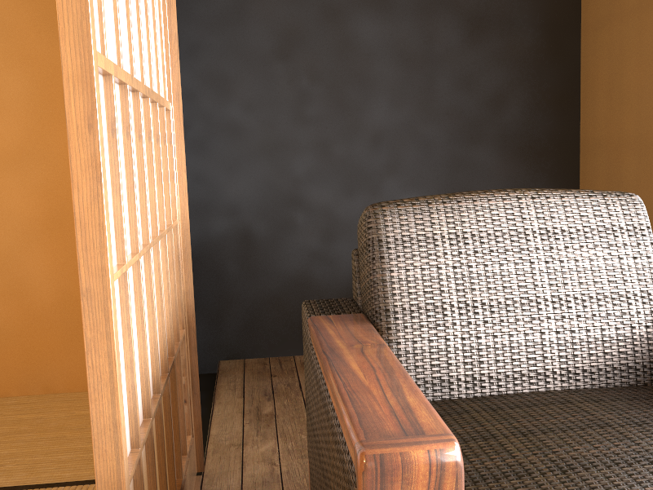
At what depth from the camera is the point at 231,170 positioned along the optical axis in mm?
3021

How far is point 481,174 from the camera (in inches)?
124

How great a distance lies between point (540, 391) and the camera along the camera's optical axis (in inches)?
55.5

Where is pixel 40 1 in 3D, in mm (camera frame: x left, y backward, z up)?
(1018, -2580, 867)

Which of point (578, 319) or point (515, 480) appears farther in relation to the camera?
point (578, 319)

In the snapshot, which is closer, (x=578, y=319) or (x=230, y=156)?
(x=578, y=319)

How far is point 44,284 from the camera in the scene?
2.70 m

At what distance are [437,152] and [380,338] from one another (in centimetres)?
192

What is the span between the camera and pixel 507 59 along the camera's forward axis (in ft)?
10.1

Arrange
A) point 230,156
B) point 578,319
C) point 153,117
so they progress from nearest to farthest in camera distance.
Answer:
1. point 578,319
2. point 153,117
3. point 230,156

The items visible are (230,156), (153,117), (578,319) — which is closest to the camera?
(578,319)

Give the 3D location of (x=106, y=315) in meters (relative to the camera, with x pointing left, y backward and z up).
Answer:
(0.29, -0.95, -0.09)

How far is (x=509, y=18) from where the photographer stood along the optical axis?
307 cm

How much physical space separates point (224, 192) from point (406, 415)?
2.22 meters

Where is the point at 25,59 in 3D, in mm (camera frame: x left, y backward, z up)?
(1078, -2597, 663)

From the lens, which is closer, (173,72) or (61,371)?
(173,72)

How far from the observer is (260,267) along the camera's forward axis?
3084mm

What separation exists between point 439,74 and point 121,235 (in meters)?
2.24

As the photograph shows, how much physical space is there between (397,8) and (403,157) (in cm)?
62

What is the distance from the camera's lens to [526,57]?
3097 millimetres

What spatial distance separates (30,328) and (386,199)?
1.51 meters

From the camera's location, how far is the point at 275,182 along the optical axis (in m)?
3.05

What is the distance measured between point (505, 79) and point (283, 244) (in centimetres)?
119
